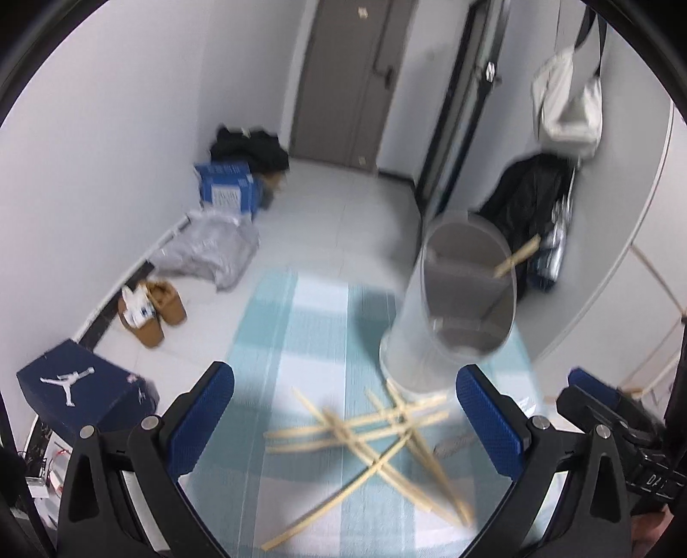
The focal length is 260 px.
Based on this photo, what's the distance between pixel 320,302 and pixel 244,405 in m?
0.169 m
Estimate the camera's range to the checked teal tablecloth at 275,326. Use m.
0.306 m
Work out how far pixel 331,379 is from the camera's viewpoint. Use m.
0.271 m
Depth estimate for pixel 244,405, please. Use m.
0.227 m
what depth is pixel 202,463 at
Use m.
0.173 m
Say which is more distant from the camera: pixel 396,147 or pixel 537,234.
Pixel 396,147
